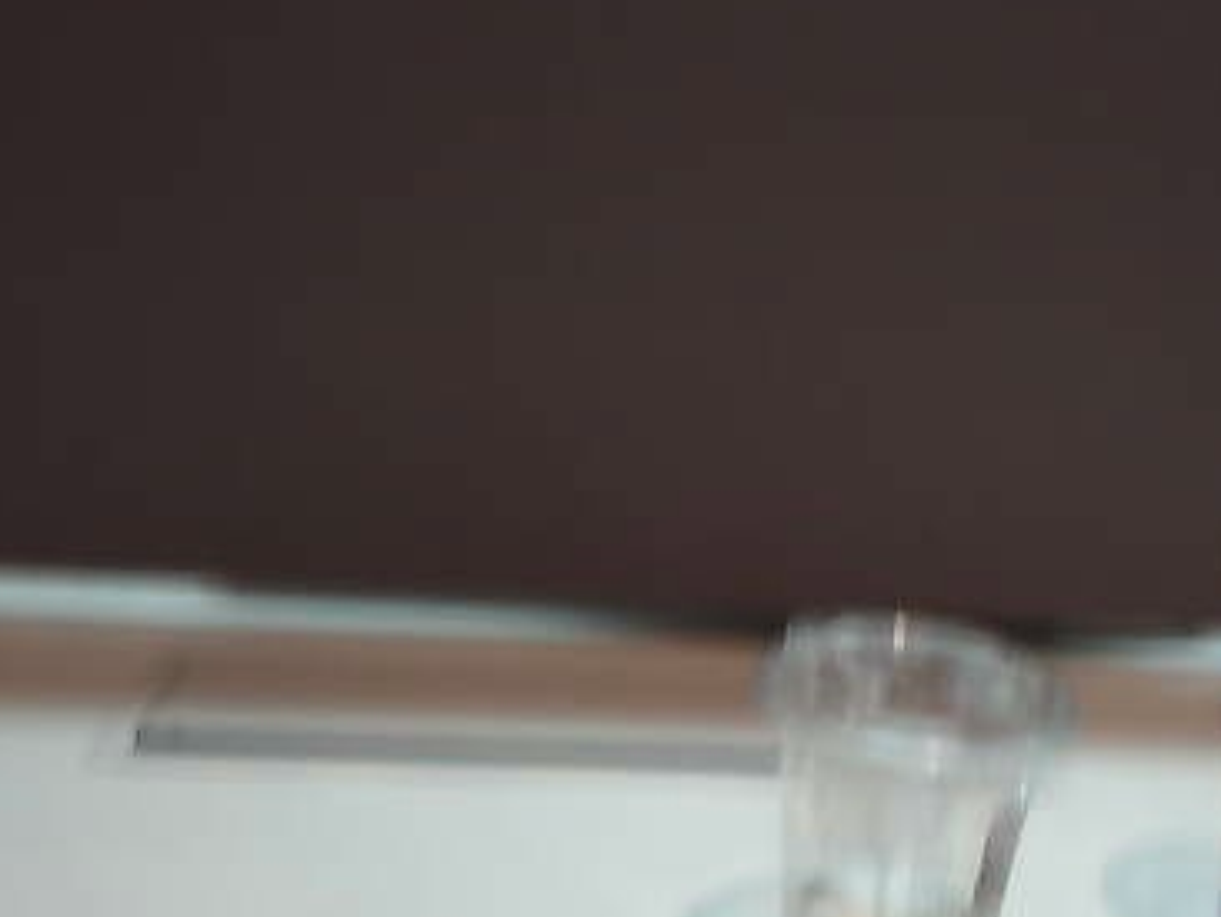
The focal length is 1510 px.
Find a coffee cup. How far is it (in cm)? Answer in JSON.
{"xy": [899, 828], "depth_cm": 43.6}
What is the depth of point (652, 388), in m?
0.738
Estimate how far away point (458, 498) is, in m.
0.752
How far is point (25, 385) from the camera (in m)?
0.718
